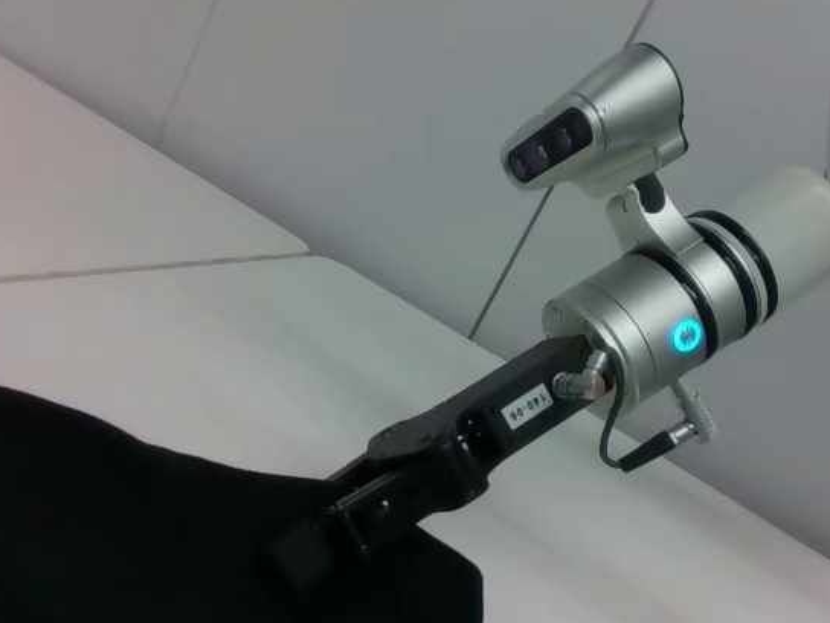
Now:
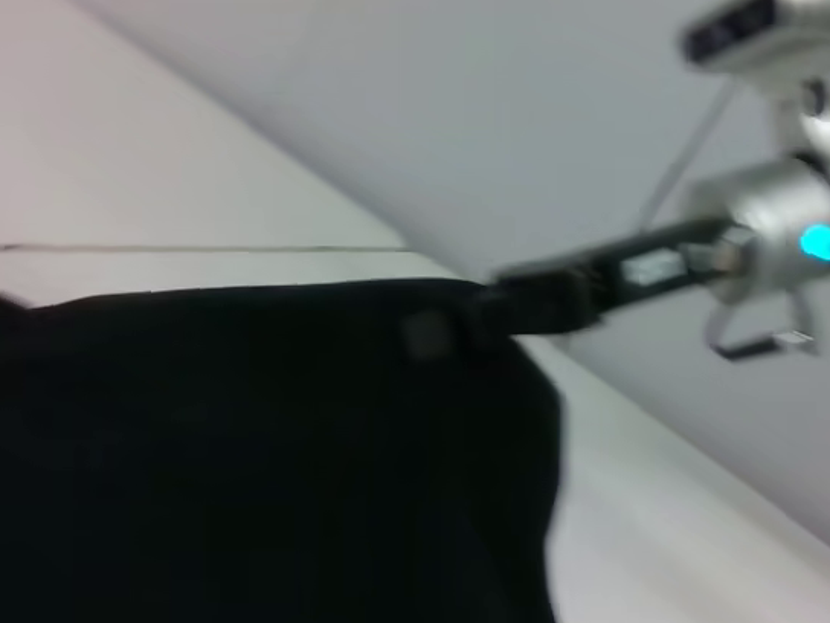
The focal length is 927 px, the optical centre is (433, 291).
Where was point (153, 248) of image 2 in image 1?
[46, 275]
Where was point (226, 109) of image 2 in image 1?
[123, 128]
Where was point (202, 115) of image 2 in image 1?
[97, 136]
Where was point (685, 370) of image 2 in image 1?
hidden
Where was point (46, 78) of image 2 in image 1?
out of view
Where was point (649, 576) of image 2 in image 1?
[569, 553]
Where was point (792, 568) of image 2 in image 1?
[712, 532]
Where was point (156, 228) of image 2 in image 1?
[49, 254]
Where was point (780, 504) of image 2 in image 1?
[700, 472]
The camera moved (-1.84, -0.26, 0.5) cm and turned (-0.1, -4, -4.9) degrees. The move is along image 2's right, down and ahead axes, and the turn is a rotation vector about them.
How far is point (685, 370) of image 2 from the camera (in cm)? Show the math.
Same point in image 1: hidden, so can't triangulate
Depth ≈ 83.6 cm
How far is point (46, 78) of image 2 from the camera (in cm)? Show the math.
Same point in image 1: out of view, so can't triangulate
Depth ≈ 73.3 cm
